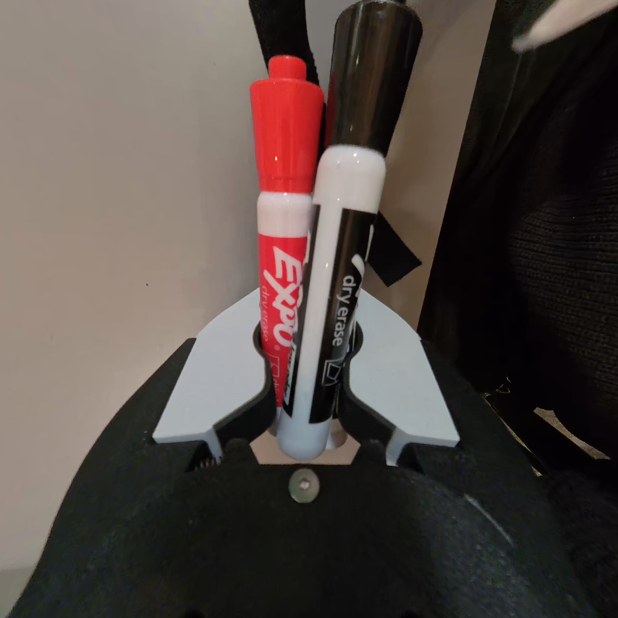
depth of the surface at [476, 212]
24.7 centimeters
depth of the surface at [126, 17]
10.3 centimeters
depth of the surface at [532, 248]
19.6 centimeters
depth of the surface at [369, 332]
9.6 centimeters
